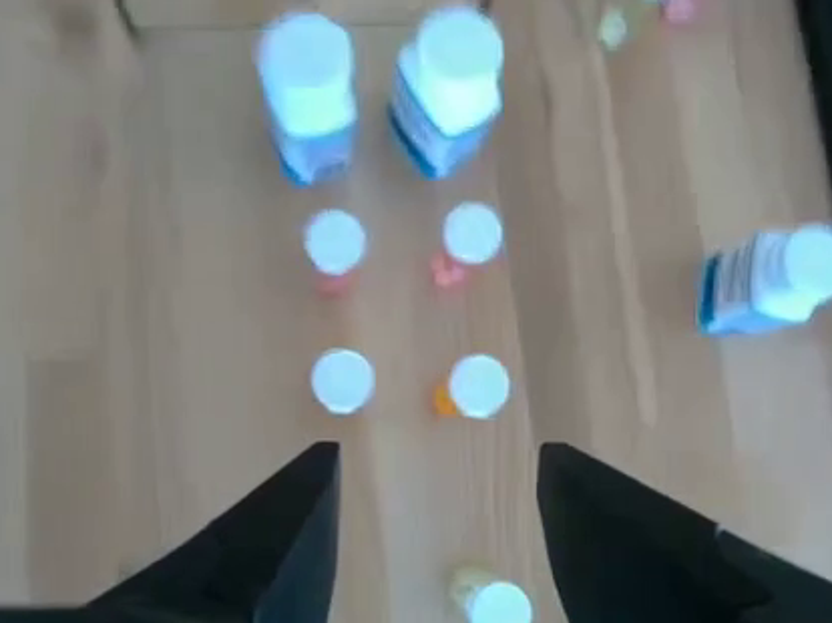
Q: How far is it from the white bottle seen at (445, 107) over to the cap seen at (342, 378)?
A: About 135 millimeters.
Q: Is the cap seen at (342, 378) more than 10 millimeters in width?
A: Yes.
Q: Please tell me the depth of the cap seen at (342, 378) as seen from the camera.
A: About 282 millimeters.
